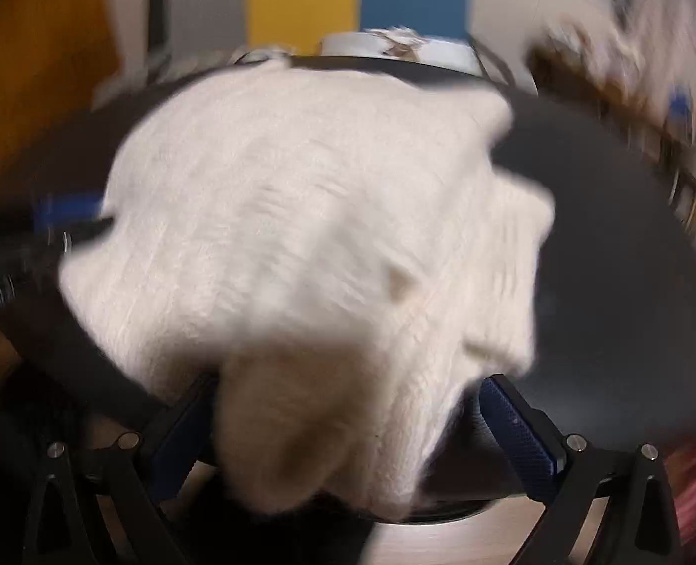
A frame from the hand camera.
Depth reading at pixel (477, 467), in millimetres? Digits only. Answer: 91
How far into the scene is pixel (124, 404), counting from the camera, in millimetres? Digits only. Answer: 103
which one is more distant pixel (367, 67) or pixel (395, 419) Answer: pixel (367, 67)
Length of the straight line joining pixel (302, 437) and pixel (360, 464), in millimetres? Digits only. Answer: 21
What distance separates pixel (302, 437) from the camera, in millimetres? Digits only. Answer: 86
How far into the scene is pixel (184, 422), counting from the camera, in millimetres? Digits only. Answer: 73
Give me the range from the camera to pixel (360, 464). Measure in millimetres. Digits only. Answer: 86
